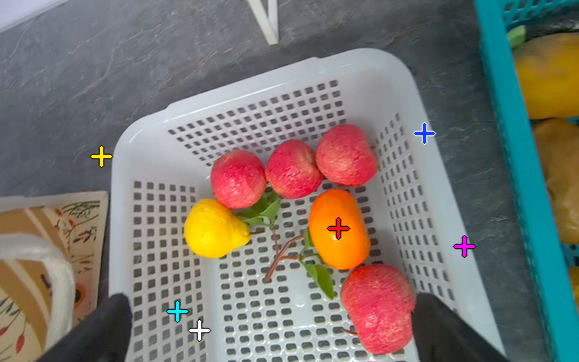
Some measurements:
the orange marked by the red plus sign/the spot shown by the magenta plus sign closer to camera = The spot shown by the magenta plus sign.
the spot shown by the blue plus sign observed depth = 204 mm.
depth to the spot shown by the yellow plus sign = 407 mm.
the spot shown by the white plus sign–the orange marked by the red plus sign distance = 180 mm.
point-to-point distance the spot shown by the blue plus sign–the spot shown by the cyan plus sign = 258 mm.
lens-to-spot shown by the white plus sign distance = 314 mm.
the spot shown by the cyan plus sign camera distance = 290 mm.
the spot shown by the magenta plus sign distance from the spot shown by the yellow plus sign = 436 mm.
